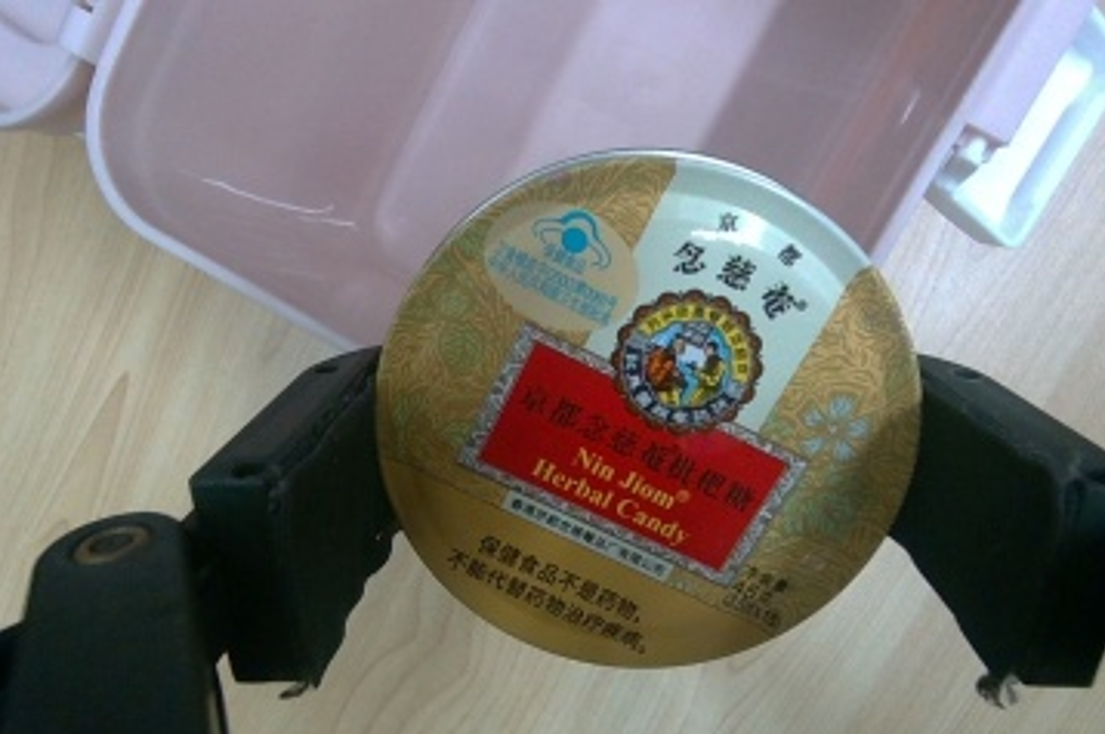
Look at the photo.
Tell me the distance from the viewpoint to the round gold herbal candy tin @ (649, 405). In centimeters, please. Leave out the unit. 8.3
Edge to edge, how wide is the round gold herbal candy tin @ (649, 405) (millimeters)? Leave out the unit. 69
